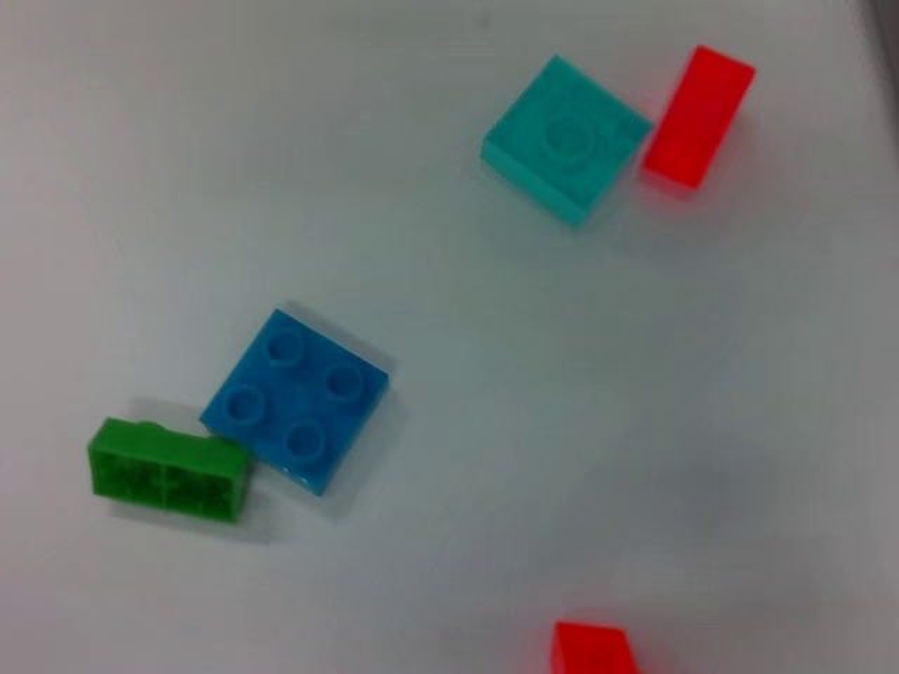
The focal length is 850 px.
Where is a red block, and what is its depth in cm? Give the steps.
Position in the image: (717, 80)
Edges: (669, 104), (725, 130)
Apparent span = √((725 − 669)² + (130 − 104)²) = 62 px
Actual span ≈ 1.5 cm
Distance = focal length × actual span / apparent span = 850 × 1.5 / 62 = 20.6 cm
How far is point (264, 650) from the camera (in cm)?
18.2
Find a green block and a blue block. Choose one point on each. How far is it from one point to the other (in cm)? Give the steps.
Green block: at (145, 464), depth ≈ 18.1 cm
Blue block: at (298, 399), depth ≈ 18.9 cm
Difference in the image plane ≈ 3.3 cm
Depth difference = 18.9 − 18.1 = 0.8 cm
Distance = √(difference in the image plane² + depth difference²) = √(3.3² + 0.8²) = 3.4 cm
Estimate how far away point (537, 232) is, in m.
0.216
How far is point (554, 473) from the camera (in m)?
0.199
